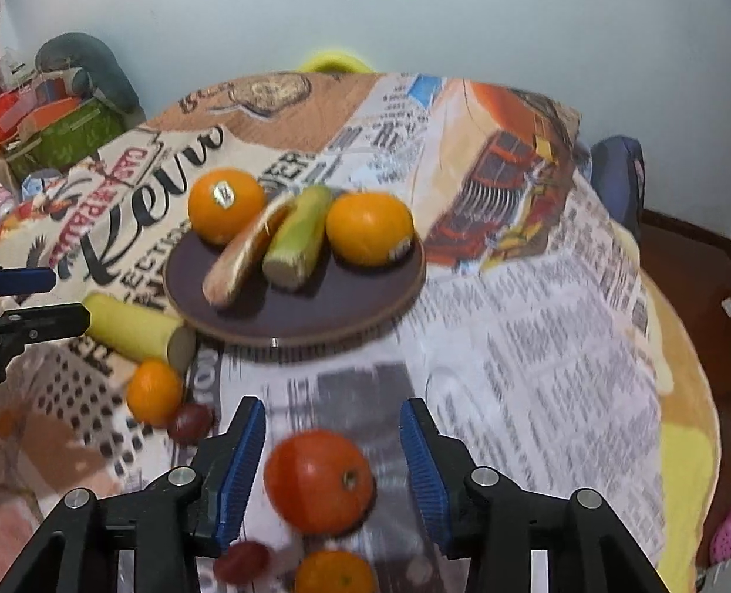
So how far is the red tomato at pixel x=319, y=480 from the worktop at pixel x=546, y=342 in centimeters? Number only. 16.8
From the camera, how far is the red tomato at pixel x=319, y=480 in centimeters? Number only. 13.3
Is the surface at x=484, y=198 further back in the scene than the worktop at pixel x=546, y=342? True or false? True.
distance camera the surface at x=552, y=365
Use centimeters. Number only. 20.6
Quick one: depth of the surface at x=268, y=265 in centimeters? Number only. 22.9
